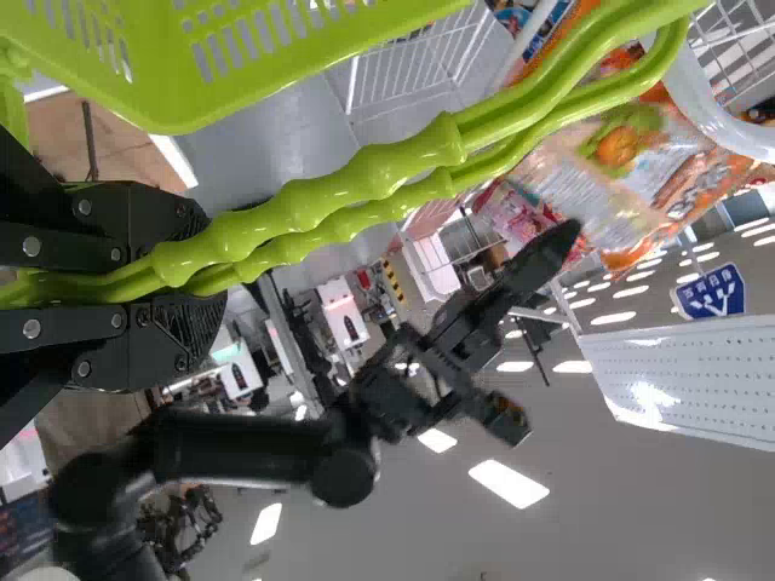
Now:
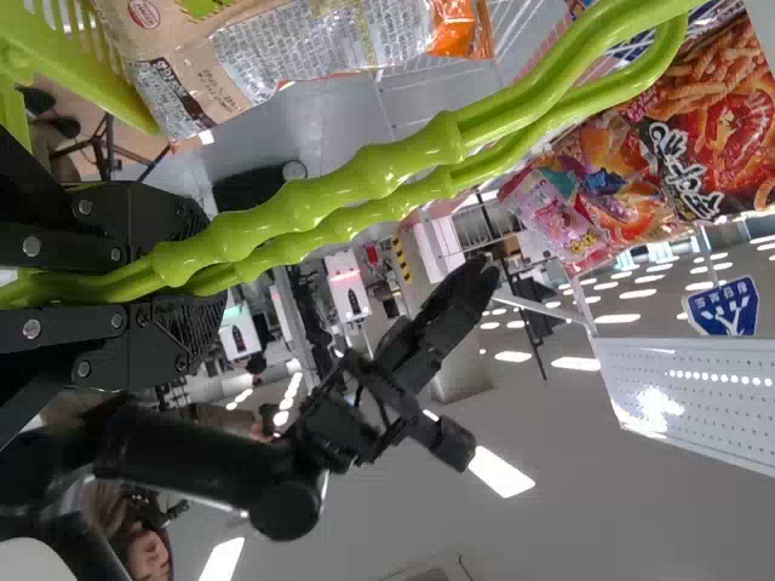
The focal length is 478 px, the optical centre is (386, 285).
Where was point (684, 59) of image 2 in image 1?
hidden
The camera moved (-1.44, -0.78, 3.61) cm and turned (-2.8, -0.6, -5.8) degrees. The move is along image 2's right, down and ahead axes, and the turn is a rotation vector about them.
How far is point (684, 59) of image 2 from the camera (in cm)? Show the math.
Same point in image 1: hidden, so can't triangulate
Depth: about 49.6 cm
